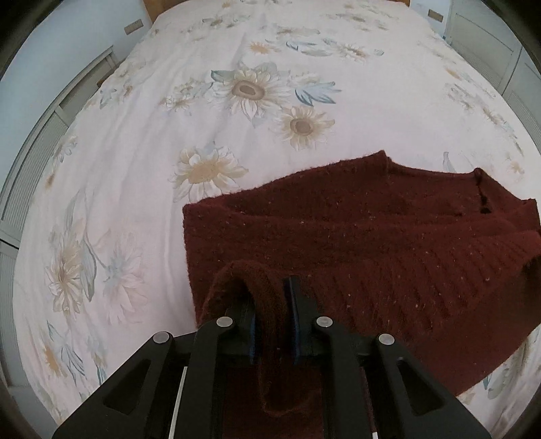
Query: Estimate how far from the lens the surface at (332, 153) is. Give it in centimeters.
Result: 19.6 cm.
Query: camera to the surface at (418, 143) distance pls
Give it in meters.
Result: 0.194 m.
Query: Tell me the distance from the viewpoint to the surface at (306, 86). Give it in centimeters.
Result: 24.6 cm.
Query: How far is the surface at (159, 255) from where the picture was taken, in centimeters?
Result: 17.4 cm.
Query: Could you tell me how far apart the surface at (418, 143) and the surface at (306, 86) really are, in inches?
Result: 6.8 in.
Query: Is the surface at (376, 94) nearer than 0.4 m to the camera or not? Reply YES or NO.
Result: YES.
